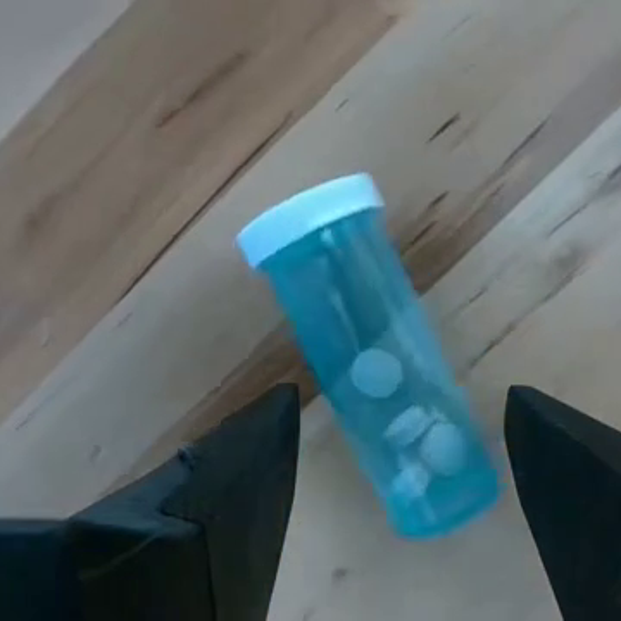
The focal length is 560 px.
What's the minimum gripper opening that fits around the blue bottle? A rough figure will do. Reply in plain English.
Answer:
Approximately 2 cm.
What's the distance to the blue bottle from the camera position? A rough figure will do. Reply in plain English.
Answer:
It's roughly 10 cm from the lens.
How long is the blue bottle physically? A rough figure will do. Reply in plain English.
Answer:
Estimated 7 cm.
